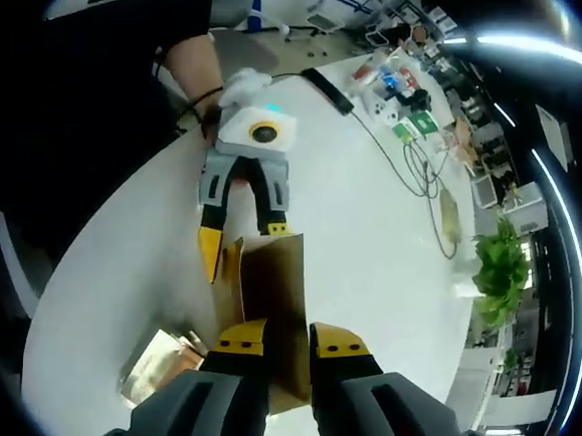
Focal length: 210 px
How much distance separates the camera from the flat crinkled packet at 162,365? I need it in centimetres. 15.2 centimetres
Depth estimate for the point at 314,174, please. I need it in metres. 0.371 metres
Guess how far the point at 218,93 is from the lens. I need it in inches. 10.1 inches
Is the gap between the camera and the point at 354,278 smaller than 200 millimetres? no
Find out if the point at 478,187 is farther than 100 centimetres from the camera yes
